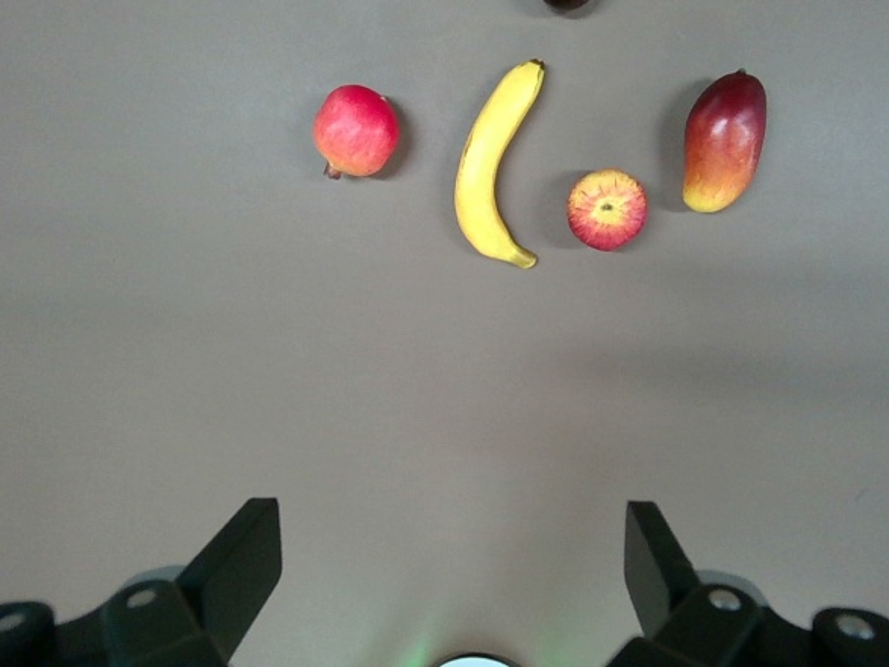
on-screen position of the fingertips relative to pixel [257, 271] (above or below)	below
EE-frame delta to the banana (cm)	3.1 right, 22.1 up, 38.6 forward
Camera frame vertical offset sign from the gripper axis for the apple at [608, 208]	up
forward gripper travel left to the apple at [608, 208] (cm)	36.0
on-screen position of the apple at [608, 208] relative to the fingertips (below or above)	above
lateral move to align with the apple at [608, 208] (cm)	11.3 right
